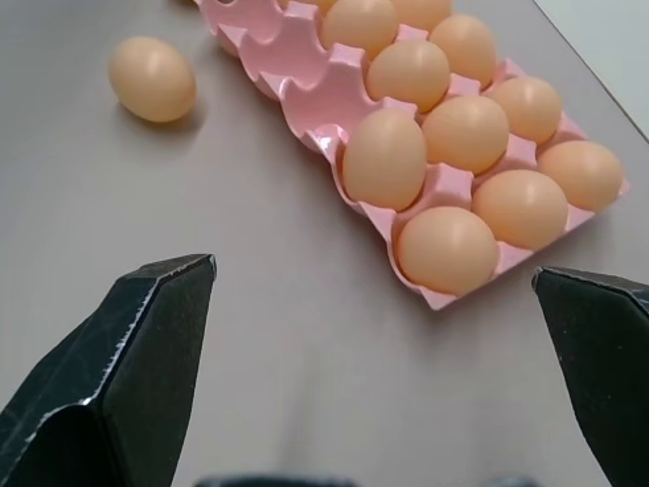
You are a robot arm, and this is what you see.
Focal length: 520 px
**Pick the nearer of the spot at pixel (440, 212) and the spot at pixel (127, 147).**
spot at pixel (440, 212)

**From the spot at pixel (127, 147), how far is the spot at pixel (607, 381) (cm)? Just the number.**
25.2

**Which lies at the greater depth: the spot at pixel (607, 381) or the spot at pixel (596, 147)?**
spot at pixel (596, 147)

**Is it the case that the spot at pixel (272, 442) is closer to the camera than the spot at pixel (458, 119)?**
Yep.

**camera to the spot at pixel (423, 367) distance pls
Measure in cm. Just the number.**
22.3

